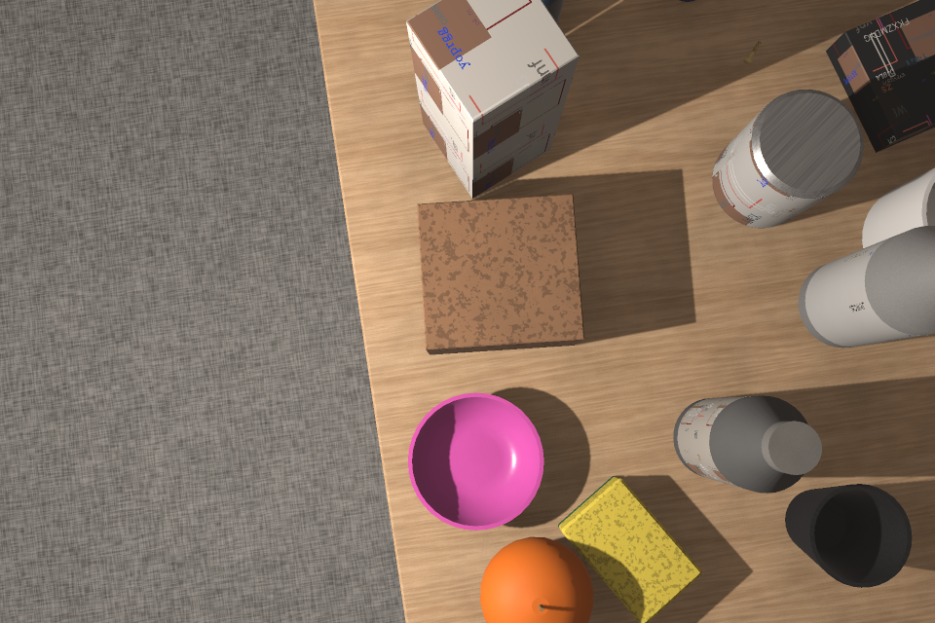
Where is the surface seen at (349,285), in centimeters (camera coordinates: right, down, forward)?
(-20.6, -4.5, 162.5)

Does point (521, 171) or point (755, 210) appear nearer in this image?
point (755, 210)

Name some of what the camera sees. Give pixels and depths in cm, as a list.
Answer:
- sponge (629,549): 66.5 cm
- bottle (747,442): 55.5 cm

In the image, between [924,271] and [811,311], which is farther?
[811,311]

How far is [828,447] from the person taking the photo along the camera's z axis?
0.702 m

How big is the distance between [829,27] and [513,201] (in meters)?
0.302

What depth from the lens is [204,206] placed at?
1.640 m

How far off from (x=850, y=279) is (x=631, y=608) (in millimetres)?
272

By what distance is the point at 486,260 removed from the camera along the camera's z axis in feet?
2.140

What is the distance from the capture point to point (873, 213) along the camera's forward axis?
708mm

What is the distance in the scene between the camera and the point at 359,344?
1.615 metres

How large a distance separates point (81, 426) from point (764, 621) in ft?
4.159

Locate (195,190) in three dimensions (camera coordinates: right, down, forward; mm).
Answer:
(-478, -213, 1643)

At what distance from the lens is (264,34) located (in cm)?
167.2

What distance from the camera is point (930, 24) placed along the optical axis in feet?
2.284

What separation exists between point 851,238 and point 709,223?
0.109 meters

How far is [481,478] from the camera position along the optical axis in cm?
69.7
